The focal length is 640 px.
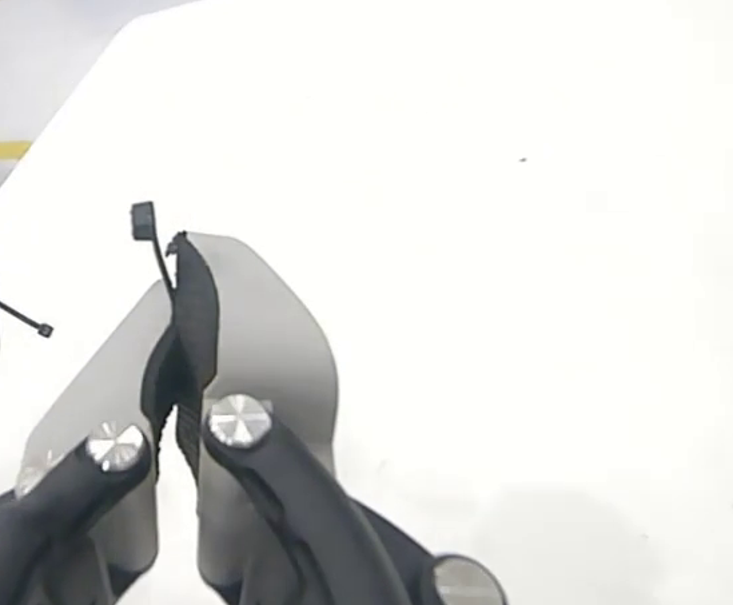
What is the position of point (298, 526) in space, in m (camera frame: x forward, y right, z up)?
(0.074, -0.008, -0.027)

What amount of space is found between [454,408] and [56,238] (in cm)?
38.4

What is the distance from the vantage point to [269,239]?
393mm

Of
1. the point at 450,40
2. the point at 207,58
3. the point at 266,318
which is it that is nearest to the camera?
the point at 266,318

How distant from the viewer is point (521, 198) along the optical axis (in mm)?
343

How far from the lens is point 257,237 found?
1.308 feet

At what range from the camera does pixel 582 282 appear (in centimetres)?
30.7

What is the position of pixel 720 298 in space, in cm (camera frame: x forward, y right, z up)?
(28.5, 13.0, 0.2)

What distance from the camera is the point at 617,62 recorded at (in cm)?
36.5

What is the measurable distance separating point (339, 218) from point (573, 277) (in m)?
0.133

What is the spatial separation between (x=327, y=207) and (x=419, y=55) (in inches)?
4.98

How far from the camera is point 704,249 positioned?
0.978 feet

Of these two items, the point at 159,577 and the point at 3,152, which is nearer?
the point at 159,577

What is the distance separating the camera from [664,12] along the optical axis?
37.1cm

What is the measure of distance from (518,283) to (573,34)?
16.5 cm

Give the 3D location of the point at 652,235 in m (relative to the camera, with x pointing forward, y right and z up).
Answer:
(0.308, 0.117, 0.029)

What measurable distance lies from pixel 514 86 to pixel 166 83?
330mm

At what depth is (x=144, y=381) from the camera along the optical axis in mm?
95

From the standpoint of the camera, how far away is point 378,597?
0.069 metres

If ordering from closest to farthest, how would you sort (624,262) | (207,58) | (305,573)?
(305,573) < (624,262) < (207,58)

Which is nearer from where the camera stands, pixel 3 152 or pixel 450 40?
pixel 450 40

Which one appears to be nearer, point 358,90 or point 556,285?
point 556,285

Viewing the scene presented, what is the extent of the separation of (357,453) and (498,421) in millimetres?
63
